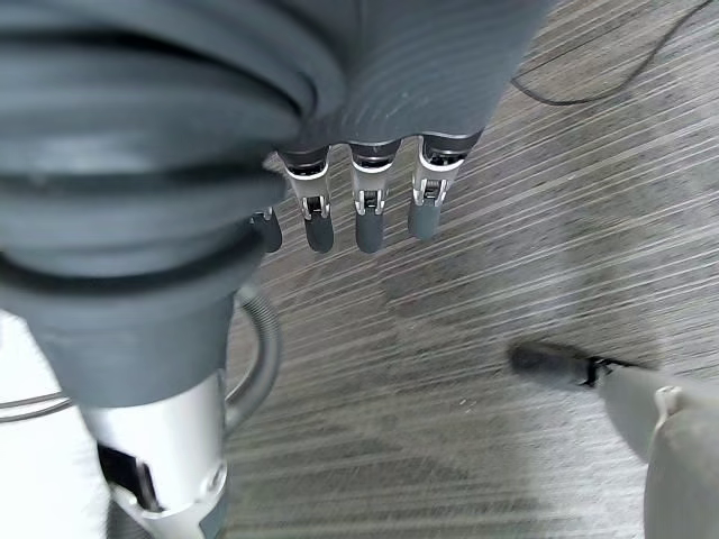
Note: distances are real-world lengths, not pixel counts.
the spot at pixel (662, 209) to the spot at pixel (319, 138) dist: 25.5 inches
depth gap the spot at pixel (284, 253) vs the spot at pixel (319, 138): 27.2 inches
d(the spot at pixel (258, 412), the spot at pixel (638, 220)): 29.8 inches
the spot at pixel (638, 220) depth (from camera): 20.9 inches
3D dist the spot at pixel (469, 88) to the spot at pixel (481, 399): 23.0 inches
measured depth of the spot at pixel (469, 88): 3.4 inches
distance from camera to the spot at pixel (662, 209): 20.5 inches
the spot at pixel (481, 399) z-depth: 23.1 inches
